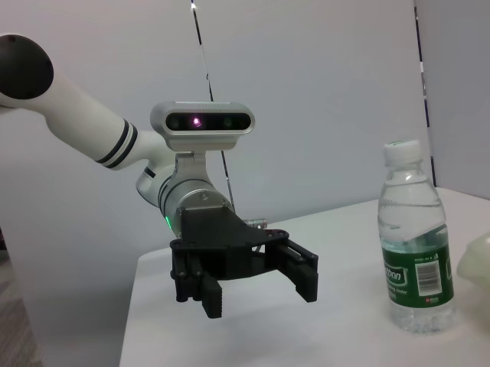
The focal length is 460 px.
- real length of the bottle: 179 mm
